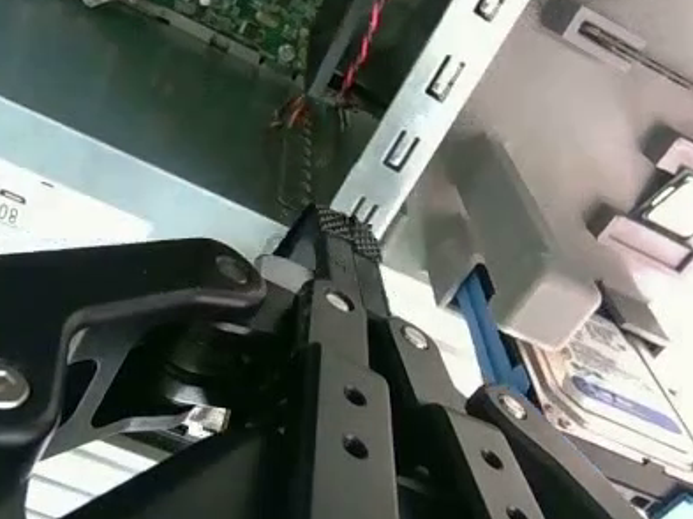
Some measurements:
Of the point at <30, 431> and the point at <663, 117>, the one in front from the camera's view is the point at <30, 431>.
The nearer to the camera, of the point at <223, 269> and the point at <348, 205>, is the point at <223, 269>.
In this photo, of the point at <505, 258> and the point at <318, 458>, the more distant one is the point at <505, 258>.
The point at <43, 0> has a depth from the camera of 270 mm.
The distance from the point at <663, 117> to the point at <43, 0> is 294 mm.
